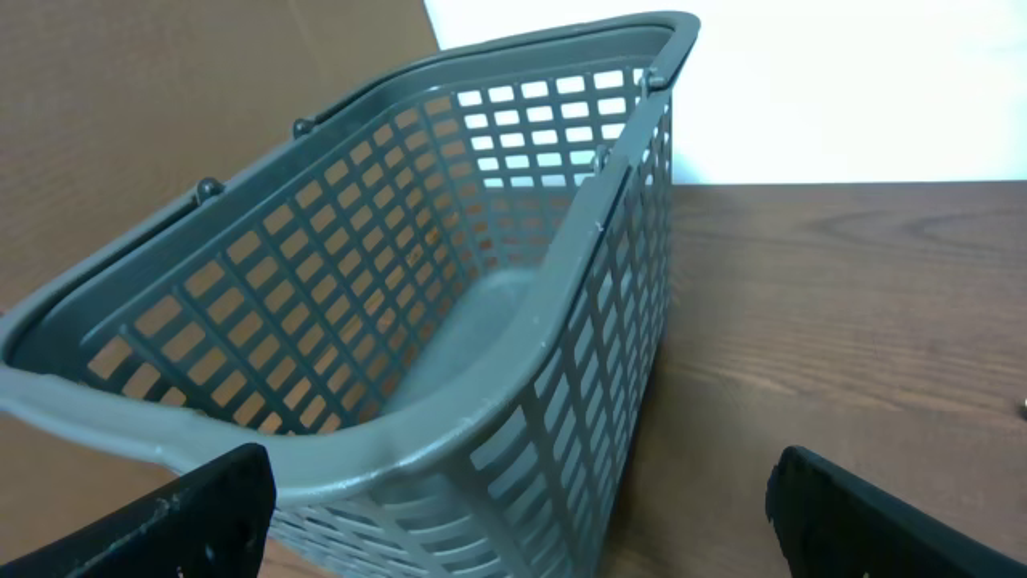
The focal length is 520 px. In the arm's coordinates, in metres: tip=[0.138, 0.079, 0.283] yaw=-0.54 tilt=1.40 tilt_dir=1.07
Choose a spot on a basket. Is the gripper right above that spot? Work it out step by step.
Basket: pixel (403, 323)
Spot straight below the gripper: below the picture
Offset right in the picture ≈ -0.165 m
Offset up in the picture ≈ 0.328 m
Picture right, in the arm's axes = (cos(yaw), sin(yaw)) = (cos(-0.54), sin(-0.54)) = (0.858, -0.514)
Picture up, in the arm's axes = (-sin(yaw), cos(yaw)) = (0.514, 0.858)
Move = offset right × picture right + offset up × picture up = -0.165 × (0.858, -0.514) + 0.328 × (0.514, 0.858) = (0.027, 0.366) m
Target = tip + move = (0.138, 0.079) + (0.027, 0.366) = (0.165, 0.445) m
Distance to move = √(0.027² + 0.366²) = 0.367 m
Lined up (within 0.02 m)? 0.367 ≥ 0.02, so no
